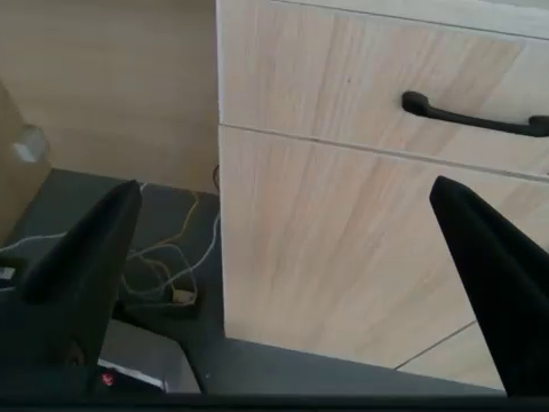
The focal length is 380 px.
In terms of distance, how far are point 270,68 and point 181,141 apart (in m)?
0.802

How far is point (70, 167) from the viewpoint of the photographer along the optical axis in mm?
1269

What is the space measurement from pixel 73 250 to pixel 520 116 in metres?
0.379

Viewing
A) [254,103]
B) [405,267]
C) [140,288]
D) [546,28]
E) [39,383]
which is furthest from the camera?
[140,288]

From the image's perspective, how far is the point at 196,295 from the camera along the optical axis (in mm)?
1103

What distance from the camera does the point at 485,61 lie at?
0.299 meters

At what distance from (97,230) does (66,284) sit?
0.70 inches

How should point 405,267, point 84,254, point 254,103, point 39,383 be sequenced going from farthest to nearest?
1. point 405,267
2. point 254,103
3. point 84,254
4. point 39,383

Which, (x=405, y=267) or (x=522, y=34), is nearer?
(x=522, y=34)

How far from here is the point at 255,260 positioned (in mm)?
660

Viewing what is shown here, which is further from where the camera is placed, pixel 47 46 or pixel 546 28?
pixel 47 46

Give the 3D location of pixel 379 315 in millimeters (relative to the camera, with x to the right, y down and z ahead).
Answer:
(218, 229, 799)

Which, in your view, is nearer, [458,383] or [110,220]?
[110,220]

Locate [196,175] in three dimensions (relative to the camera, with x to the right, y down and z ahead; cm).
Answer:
(-25.1, -9.7, 120.4)

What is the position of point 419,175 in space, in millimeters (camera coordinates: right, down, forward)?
(162, -34, 430)

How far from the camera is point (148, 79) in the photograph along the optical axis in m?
0.913

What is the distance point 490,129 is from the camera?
0.360 metres

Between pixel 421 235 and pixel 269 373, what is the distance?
2.162ft

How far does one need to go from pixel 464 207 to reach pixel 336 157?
315mm

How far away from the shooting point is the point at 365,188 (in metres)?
0.464

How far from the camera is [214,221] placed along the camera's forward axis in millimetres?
1219

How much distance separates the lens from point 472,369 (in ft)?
3.030

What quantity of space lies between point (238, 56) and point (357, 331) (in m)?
0.742
